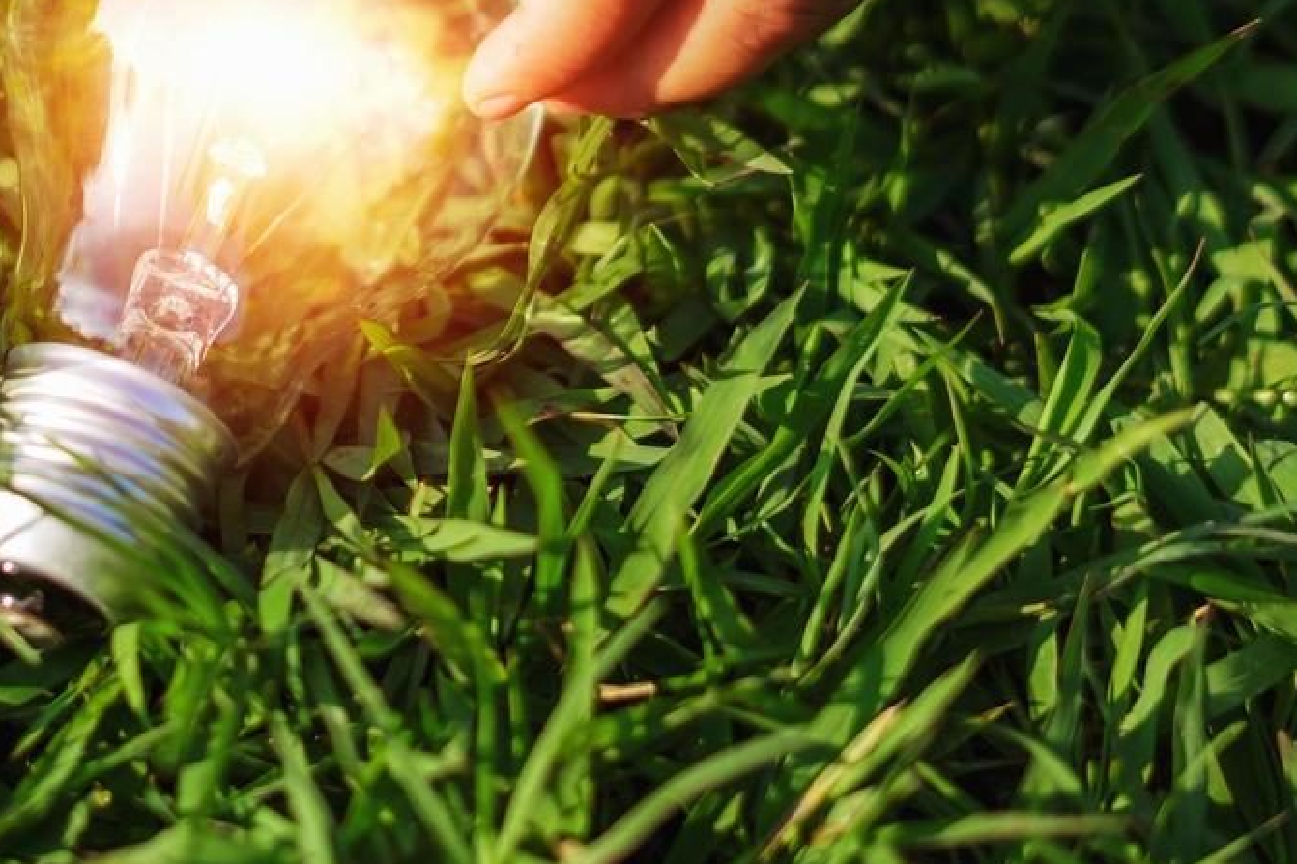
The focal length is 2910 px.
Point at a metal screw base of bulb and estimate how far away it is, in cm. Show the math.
Location: (86, 480)
Edges: (0, 604), (157, 377)
Size in pixels = √((157 − 0)² + (604 − 377)²) = 276 px
Physical size ≈ 2.8 cm
Distance = focal length × physical size / size in pixels = 2910 × 2.8 / 276 = 29.5 cm
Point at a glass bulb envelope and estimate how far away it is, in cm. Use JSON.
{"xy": [217, 172], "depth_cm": 31.9}
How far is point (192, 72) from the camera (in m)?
0.321
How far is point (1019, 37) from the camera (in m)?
0.360
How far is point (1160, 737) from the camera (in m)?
0.306
